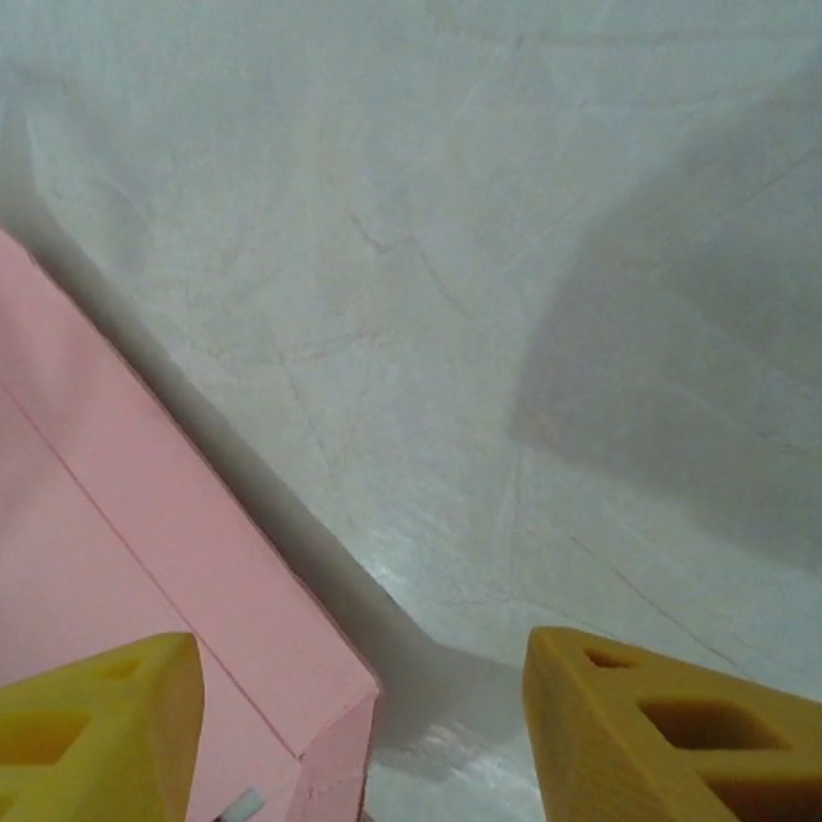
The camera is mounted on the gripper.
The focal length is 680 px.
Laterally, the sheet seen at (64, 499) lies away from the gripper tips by 3 inches to the left.
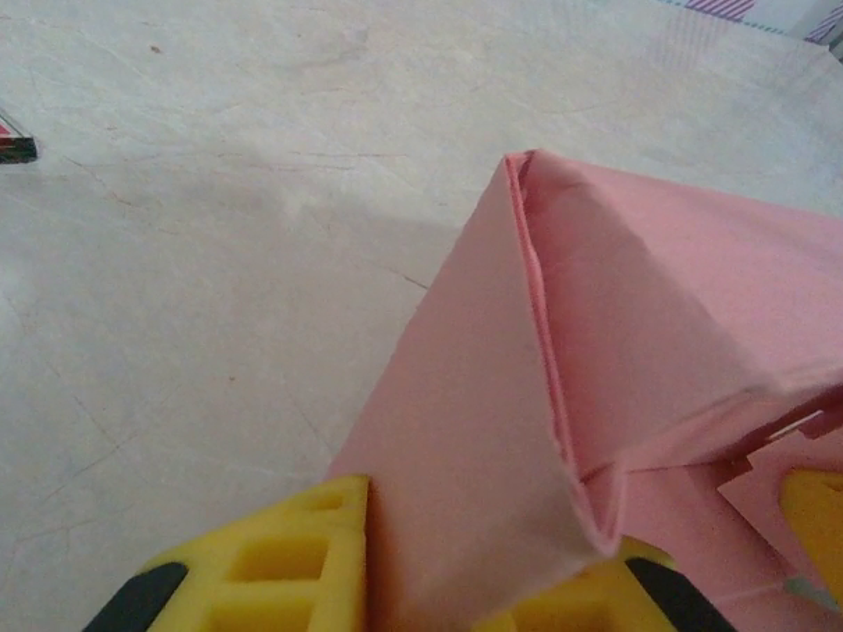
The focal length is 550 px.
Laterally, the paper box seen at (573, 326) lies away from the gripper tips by 1 inch to the right.
